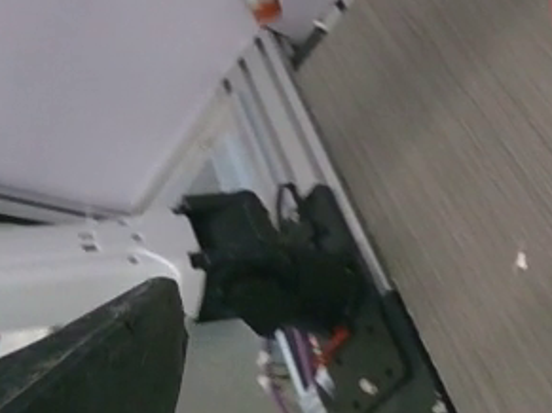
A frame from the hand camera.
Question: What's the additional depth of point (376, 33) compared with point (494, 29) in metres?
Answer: 0.110 metres

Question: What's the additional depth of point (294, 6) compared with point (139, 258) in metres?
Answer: 0.282 metres

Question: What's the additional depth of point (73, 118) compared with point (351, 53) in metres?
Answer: 0.135 metres

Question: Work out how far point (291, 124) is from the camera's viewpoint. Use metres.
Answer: 0.769 metres

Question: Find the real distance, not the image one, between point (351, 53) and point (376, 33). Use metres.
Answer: 0.032 metres

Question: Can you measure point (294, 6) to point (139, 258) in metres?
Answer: 0.378 metres

